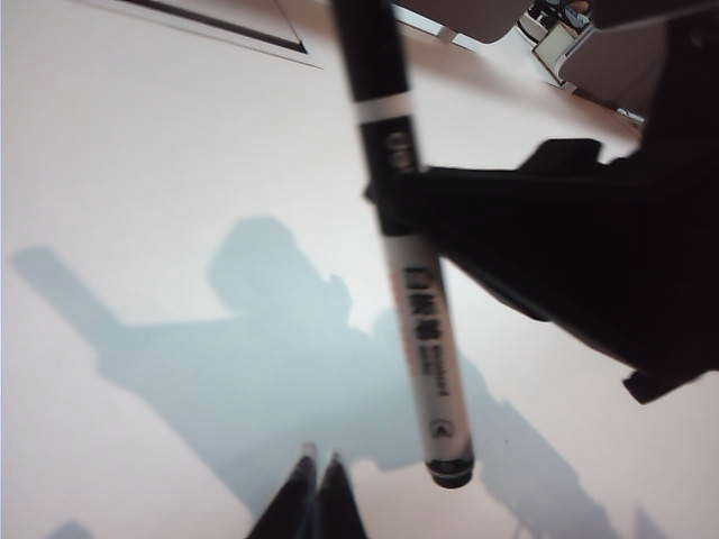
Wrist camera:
Relative to the end effector, the marker at (413,294) falls on the right.
The TCP, moving up or down in the tool frame to center on the marker at (413,294), needs to go 0.3 inches up.
The forward distance from the fingertips along the gripper's pointing direction to the marker at (413,294) is 2.0 inches.
